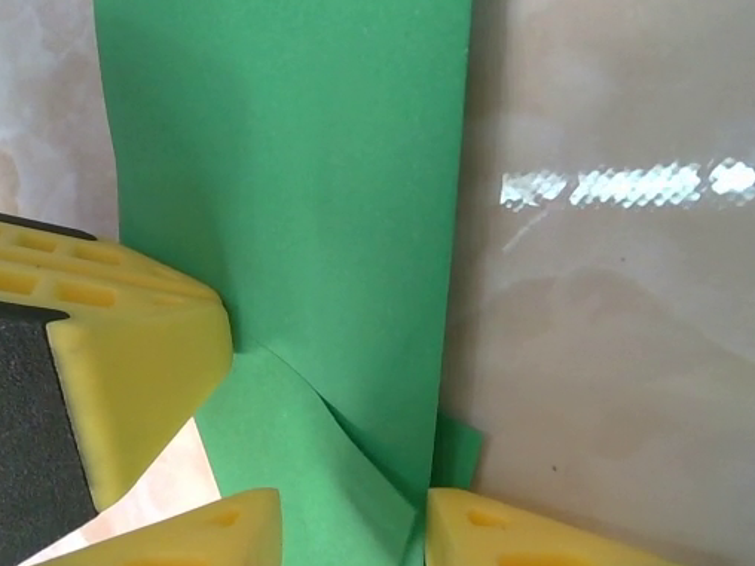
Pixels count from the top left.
does the tool need to go right to center on the green paper at (293, 155) Answer: no
how far do the fingers have to go forward to get to the green paper at (293, 155)
A rough figure will do. Answer: 4 centimeters
